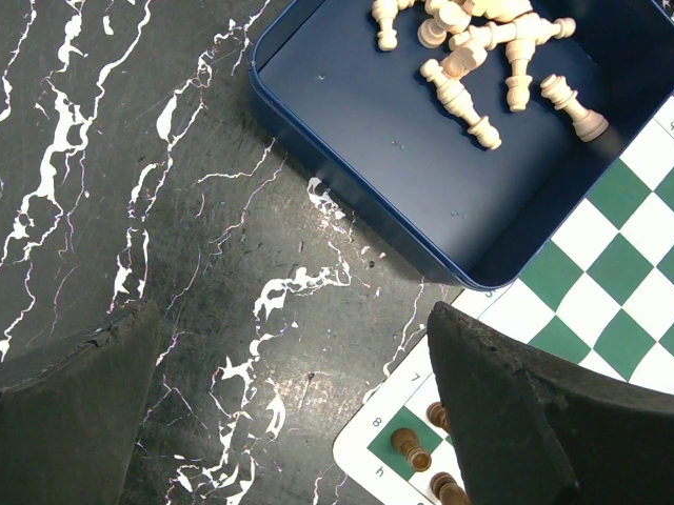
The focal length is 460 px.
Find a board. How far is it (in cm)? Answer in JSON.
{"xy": [628, 299], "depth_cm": 30.7}
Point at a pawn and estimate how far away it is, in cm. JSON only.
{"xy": [588, 121], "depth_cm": 28.4}
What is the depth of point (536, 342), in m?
0.301
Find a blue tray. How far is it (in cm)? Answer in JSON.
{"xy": [467, 205], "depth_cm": 29.2}
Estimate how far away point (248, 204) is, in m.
0.280
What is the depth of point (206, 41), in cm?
27.5
